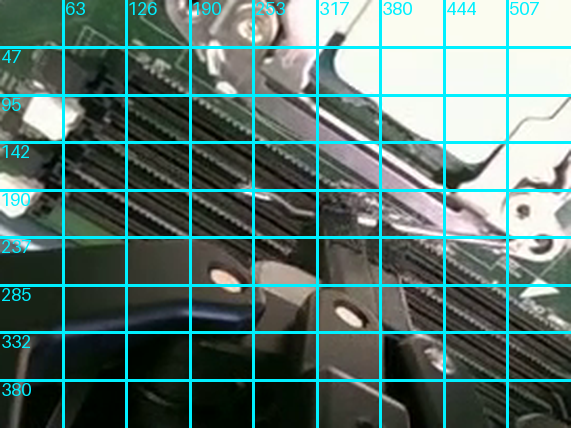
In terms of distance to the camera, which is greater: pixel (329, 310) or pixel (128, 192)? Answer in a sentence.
Pixel (128, 192) lies farther out.
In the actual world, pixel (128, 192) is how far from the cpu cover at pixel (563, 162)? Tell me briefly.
Best guess: 9.4 cm.
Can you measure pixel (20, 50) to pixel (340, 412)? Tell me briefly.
About 11.9 cm apart.
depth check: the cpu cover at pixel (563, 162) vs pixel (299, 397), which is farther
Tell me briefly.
The cpu cover at pixel (563, 162), by depth.
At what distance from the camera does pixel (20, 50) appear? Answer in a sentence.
Pixel (20, 50) sits about 17.6 cm away.
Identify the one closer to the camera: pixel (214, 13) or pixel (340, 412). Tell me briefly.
Looks like pixel (340, 412).
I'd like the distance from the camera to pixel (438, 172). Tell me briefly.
Roughly 18.1 cm.
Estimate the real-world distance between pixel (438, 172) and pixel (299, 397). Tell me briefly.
Looks like 9.6 cm.
